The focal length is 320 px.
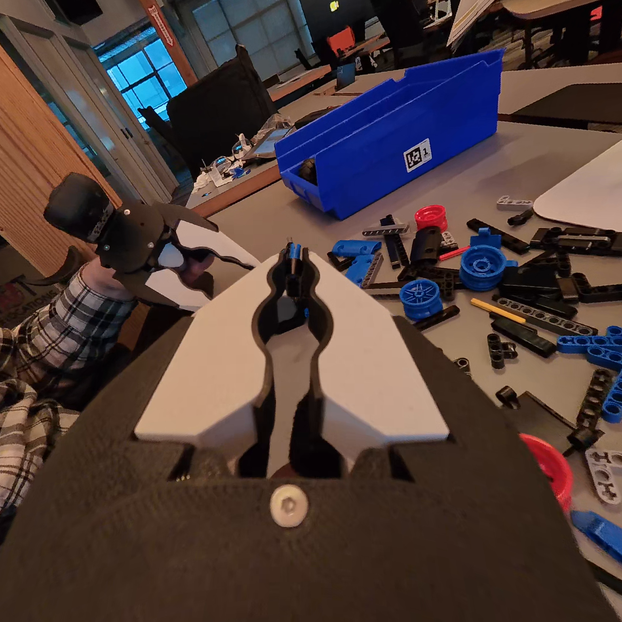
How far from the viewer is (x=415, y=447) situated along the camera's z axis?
6.6cm

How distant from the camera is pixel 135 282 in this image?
0.980 feet

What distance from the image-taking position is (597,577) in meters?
0.140

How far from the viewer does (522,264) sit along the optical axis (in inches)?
10.33

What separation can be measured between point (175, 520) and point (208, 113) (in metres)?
1.242

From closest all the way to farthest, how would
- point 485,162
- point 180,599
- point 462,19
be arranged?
point 180,599, point 462,19, point 485,162

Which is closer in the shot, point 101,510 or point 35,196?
point 101,510

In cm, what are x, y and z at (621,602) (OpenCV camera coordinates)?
(11.5, 10.7, 13.7)

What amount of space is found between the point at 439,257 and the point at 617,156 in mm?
197

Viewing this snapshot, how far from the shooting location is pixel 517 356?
21.6 centimetres

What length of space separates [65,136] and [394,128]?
673 mm

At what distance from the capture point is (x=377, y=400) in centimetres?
7.3

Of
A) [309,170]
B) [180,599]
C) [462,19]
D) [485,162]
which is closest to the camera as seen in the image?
[180,599]

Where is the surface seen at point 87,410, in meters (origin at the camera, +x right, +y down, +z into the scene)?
(-0.049, 0.021, 0.070)

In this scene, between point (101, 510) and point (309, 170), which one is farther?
point (309, 170)

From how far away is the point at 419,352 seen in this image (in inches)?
3.36

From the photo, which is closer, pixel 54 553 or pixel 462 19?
pixel 54 553

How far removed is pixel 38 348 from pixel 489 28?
2.851 meters

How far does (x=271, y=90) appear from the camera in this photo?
6.255 feet

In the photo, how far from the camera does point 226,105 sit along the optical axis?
993 millimetres

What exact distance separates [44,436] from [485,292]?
14.80 inches

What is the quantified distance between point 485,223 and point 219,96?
3.369ft

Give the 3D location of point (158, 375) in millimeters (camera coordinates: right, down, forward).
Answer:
(-36, 15, 75)
